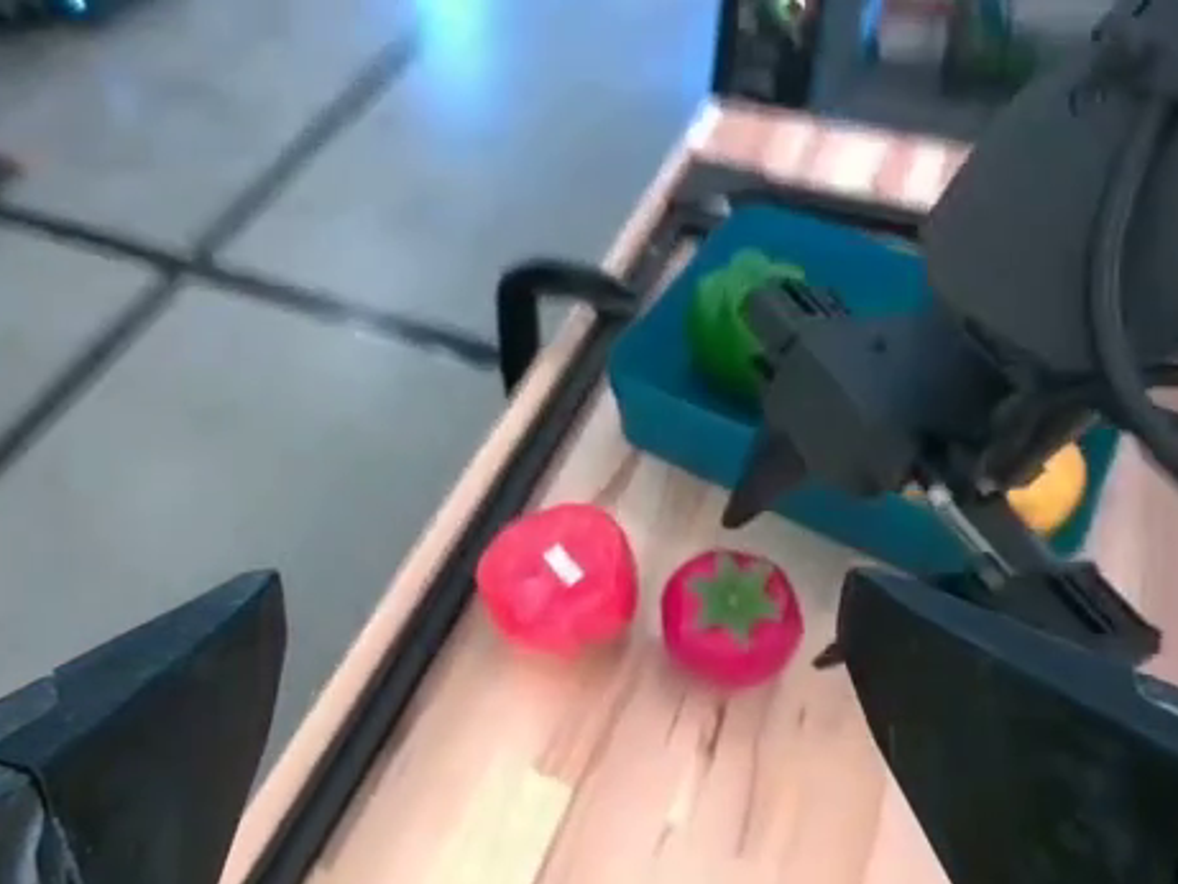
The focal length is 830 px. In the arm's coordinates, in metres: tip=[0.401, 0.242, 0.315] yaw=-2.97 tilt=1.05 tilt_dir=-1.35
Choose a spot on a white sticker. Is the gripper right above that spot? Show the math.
White sticker: pixel (560, 560)
Where the gripper would land: below the picture
Offset right in the picture ~ 0.003 m
Offset up in the picture ~ 0.167 m
Picture right, in the arm's axes = (cos(yaw), sin(yaw)) = (cos(-2.97), sin(-2.97)) = (-0.985, -0.171)
Picture up, in the arm's axes = (-sin(yaw), cos(yaw)) = (0.171, -0.985)
Move = offset right * picture right + offset up * picture up = 0.003 * (-0.985, -0.171) + 0.167 * (0.171, -0.985) = (0.026, -0.165) m
New position = tip + move = (0.401, 0.242) + (0.026, -0.165) = (0.427, 0.077) m
Length of the move = sqrt(0.026**2 + (-0.165)**2) = 0.167 m
Lined up (within 0.02 m)? 0.167 >= 0.02, so no
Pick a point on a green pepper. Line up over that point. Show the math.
Green pepper: pixel (724, 343)
Where the gripper would land: below the picture
Offset right in the picture ~ 0.110 m
Offset up in the picture ~ 0.321 m
Picture right, in the arm's axes = (cos(yaw), sin(yaw)) = (cos(-2.97), sin(-2.97)) = (-0.985, -0.171)
Picture up, in the arm's axes = (-sin(yaw), cos(yaw)) = (0.171, -0.985)
Move = offset right * picture right + offset up * picture up = 0.110 * (-0.985, -0.171) + 0.321 * (0.171, -0.985) = (-0.053, -0.335) m
New position = tip + move = (0.401, 0.242) + (-0.053, -0.335) = (0.348, -0.093) m
Length of the move = sqrt((-0.053)**2 + (-0.335)**2) = 0.339 m
Already lined up (within 0.02 m)? 0.339 >= 0.02, so no
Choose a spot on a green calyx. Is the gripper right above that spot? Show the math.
Green calyx: pixel (737, 599)
Where the gripper would land: below the picture
Offset right in the picture ~ 0.082 m
Offset up in the picture ~ 0.142 m
Picture right, in the arm's axes = (cos(yaw), sin(yaw)) = (cos(-2.97), sin(-2.97)) = (-0.985, -0.171)
Picture up, in the arm's axes = (-sin(yaw), cos(yaw)) = (0.171, -0.985)
Move = offset right * picture right + offset up * picture up = 0.082 * (-0.985, -0.171) + 0.142 * (0.171, -0.985) = (-0.056, -0.154) m
New position = tip + move = (0.401, 0.242) + (-0.056, -0.154) = (0.345, 0.088) m
Length of the move = sqrt((-0.056)**2 + (-0.154)**2) = 0.164 m
Lined up (within 0.02 m)? 0.164 >= 0.02, so no
